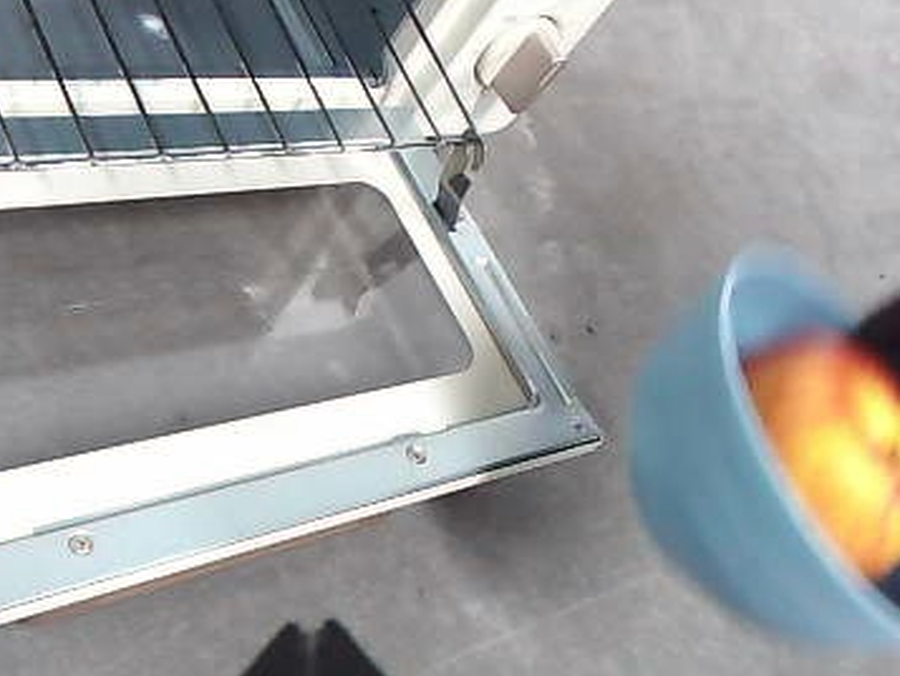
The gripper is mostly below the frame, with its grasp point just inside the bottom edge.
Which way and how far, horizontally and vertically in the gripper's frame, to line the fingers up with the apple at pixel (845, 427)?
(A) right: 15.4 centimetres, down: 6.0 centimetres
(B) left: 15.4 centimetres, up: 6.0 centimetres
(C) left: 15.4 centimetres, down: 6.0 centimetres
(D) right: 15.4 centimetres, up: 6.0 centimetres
A
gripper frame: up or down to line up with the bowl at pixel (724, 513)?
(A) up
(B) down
B
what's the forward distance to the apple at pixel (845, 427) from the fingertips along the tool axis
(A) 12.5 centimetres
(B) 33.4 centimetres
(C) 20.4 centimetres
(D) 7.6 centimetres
C
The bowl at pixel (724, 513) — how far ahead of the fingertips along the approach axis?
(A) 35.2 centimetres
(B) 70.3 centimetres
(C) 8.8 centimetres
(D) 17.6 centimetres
D
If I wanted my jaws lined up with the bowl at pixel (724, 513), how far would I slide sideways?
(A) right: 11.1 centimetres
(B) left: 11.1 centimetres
A
